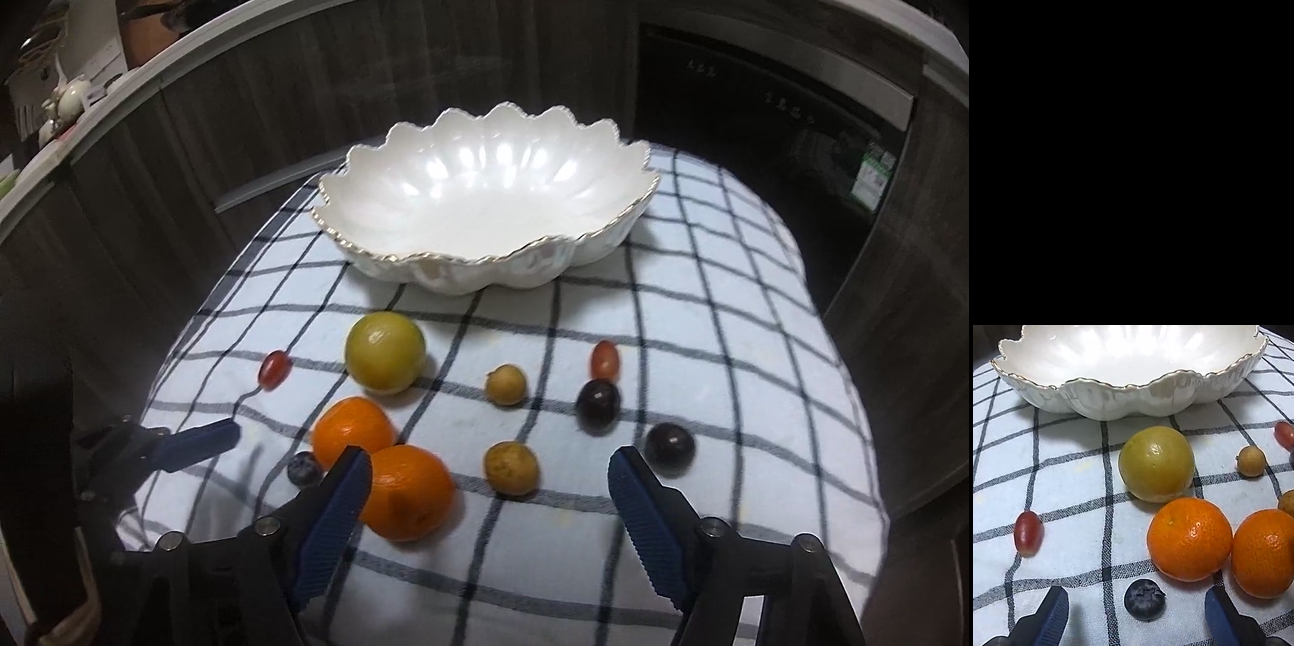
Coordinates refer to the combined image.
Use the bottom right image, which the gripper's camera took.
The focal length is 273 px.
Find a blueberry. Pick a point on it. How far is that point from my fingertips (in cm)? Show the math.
Where the fingertips would meet: pixel (1136, 592), depth ≈ 13.1 cm
Blueberry: pixel (1145, 599), depth ≈ 13.5 cm
Forward = object depth - fingertip depth = 13.5 - 13.1 = 0.4 cm
Right of the fingertips ≈ 0.5 cm
Down from the fingertips ≈ 0.5 cm
Distance = √(forward² + right² + down²) = √(0.4² + 0.5² + 0.5²) = 0.8 cm
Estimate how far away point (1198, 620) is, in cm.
13.7
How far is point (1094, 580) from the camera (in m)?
0.155
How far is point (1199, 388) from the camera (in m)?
0.177
